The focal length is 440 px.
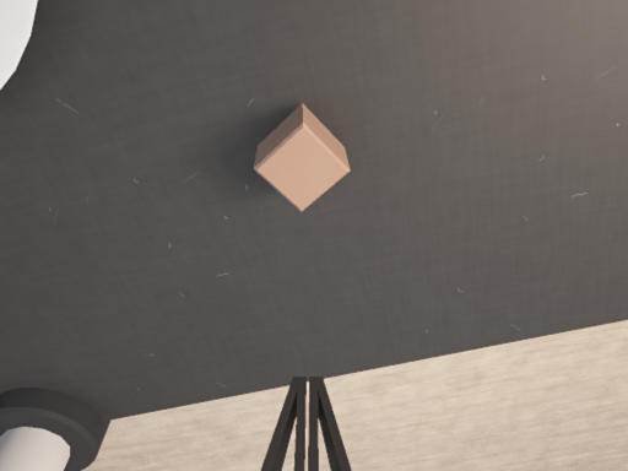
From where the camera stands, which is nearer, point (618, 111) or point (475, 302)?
point (618, 111)

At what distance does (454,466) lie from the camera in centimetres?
150.5

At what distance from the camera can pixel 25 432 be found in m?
0.323

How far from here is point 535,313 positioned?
0.310 metres

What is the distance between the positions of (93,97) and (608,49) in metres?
0.254

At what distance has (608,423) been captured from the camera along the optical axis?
1402 mm

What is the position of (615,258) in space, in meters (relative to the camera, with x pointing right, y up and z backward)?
(0.194, -0.015, -0.286)

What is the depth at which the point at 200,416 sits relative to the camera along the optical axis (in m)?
1.313

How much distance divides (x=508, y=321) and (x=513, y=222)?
0.084 m

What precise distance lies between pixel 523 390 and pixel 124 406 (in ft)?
4.130

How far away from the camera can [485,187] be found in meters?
0.255

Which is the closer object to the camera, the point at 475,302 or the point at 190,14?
the point at 190,14

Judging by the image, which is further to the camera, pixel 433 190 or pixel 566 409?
pixel 566 409

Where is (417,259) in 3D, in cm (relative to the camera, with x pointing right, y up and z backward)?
(6.6, -1.5, -28.1)

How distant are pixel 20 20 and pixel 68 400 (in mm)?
270

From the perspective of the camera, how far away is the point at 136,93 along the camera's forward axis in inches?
8.67

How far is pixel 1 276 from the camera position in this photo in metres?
0.277
